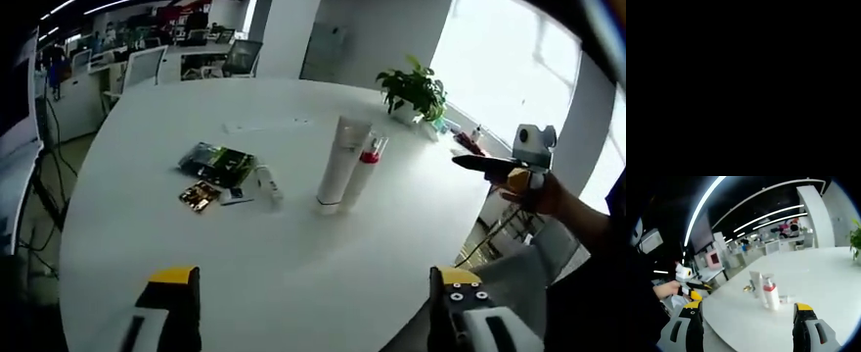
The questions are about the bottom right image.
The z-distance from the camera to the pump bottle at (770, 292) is 0.253 meters.
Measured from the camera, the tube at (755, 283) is 0.296 meters away.
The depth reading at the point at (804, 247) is 1.723 meters.
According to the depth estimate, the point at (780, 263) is 0.731 meters from the camera.
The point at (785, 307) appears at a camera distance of 0.277 meters.
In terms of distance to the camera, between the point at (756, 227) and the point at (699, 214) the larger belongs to the point at (756, 227).
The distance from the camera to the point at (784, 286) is 0.413 meters.
